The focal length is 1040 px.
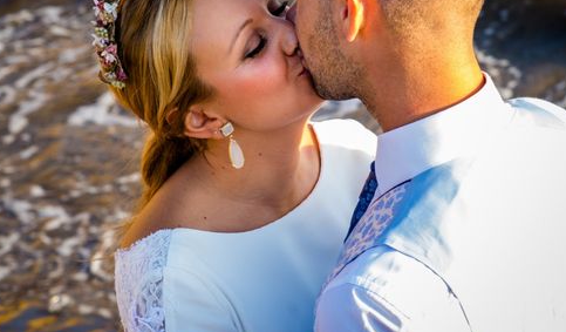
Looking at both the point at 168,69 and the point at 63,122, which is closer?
the point at 168,69

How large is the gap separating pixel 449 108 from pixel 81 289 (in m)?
3.88

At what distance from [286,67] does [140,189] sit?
4.06 metres

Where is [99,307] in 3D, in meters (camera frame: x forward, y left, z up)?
(5.58, 0.97, -0.75)

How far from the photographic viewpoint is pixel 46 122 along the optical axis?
780 cm

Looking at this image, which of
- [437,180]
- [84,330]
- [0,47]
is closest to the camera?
[437,180]

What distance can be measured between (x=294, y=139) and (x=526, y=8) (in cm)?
596

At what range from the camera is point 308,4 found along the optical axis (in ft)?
8.14

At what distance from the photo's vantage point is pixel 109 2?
304 cm

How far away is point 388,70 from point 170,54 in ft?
2.57

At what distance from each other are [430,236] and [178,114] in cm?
111

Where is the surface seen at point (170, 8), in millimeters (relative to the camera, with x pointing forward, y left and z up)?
(2892, 312, 436)

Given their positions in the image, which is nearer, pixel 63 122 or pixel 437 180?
pixel 437 180

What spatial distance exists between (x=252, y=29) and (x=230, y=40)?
0.23ft

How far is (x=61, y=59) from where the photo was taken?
29.0 ft

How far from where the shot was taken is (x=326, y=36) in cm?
246

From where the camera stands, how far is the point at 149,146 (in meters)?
3.26

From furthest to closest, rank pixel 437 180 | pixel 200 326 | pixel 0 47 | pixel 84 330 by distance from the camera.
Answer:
pixel 0 47, pixel 84 330, pixel 200 326, pixel 437 180

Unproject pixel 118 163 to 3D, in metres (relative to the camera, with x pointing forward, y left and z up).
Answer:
(7.16, 1.12, 0.02)

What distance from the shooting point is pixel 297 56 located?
2.86 metres

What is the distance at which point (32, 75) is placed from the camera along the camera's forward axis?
860 cm

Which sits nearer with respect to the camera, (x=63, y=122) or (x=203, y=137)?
(x=203, y=137)

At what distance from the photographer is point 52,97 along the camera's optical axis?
8.19 m
